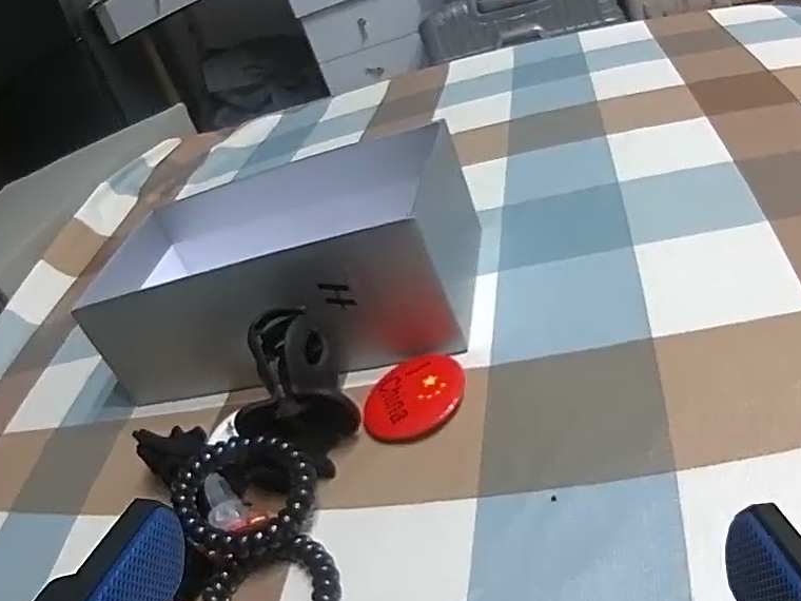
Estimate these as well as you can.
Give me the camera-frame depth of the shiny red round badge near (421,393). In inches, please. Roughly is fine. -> It's 9 inches away.
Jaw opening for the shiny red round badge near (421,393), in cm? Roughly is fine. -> Roughly 4 centimeters.
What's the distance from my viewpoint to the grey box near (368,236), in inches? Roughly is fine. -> Somewhere near 9 inches.
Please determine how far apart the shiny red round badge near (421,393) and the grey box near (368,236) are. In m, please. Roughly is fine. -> The distance is about 0.06 meters.
